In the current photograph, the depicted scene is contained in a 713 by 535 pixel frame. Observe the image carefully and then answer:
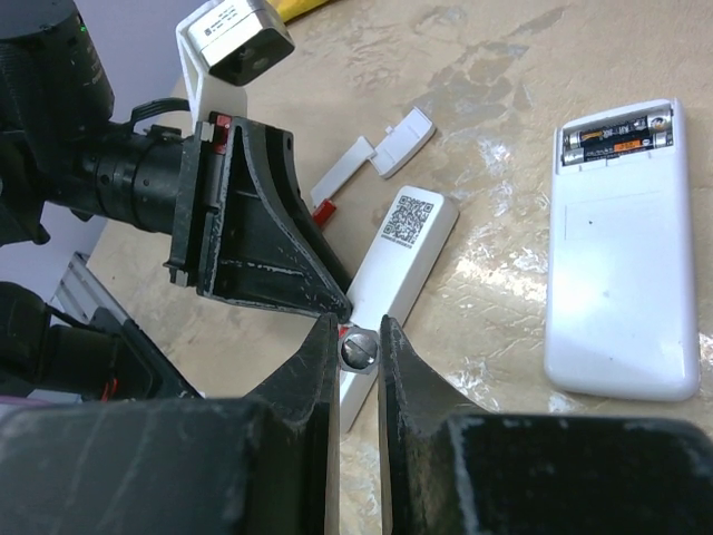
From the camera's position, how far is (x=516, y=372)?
20.8 cm

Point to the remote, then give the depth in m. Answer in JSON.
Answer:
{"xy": [407, 251], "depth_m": 0.246}

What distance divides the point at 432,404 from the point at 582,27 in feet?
0.849

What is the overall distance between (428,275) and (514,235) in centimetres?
5.4

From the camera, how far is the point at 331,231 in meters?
0.323

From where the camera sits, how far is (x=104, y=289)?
55.8 cm

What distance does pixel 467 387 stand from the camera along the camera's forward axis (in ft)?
0.725

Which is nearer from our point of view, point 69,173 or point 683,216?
point 683,216

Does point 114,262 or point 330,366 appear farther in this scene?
point 114,262

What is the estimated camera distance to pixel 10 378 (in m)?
0.360

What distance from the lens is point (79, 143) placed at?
241 mm

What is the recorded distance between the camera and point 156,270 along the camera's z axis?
1.587 feet

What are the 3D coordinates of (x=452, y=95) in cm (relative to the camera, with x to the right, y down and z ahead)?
(5.9, -12.0, 29.2)

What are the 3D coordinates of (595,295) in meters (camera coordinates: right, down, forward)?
(0.095, 0.009, 0.180)

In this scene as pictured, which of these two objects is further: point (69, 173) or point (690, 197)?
point (69, 173)

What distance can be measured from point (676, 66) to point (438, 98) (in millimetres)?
137

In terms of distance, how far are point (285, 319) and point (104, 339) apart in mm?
236

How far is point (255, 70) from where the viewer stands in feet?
0.811
